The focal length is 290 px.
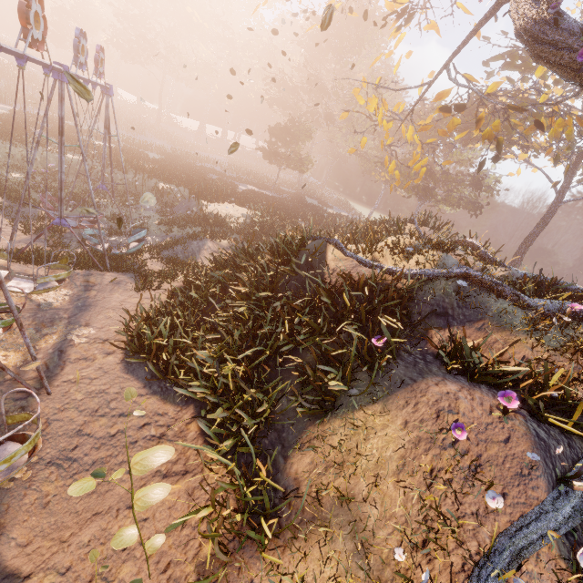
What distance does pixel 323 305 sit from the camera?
762cm

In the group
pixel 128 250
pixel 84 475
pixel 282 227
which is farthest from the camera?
pixel 282 227

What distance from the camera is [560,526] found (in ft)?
13.1

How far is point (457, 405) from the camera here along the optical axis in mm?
5168

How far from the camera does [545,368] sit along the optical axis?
5816mm

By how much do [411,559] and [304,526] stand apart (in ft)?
5.71

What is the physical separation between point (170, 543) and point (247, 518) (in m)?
1.31

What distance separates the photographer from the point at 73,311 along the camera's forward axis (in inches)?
352

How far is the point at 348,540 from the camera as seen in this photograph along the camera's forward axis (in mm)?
4508

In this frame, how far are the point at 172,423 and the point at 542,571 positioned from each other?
6763mm

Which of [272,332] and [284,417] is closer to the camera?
[284,417]

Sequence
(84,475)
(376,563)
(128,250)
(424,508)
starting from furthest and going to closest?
(128,250)
(84,475)
(424,508)
(376,563)

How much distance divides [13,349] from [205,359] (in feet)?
16.6

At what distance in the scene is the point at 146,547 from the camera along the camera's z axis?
13.9 ft

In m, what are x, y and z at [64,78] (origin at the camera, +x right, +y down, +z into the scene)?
(-6.40, -5.99, 8.20)

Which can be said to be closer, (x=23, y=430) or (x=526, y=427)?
(x=526, y=427)

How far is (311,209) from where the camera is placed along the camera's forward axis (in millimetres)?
33094

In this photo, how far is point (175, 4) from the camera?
45406 mm

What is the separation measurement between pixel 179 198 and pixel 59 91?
12.0 m

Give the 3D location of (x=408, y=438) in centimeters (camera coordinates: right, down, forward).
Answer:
(205, 257, 509)

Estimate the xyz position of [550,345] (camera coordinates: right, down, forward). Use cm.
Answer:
(610, 128, 686)

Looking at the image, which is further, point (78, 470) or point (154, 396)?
point (154, 396)

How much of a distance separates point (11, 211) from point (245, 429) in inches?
571
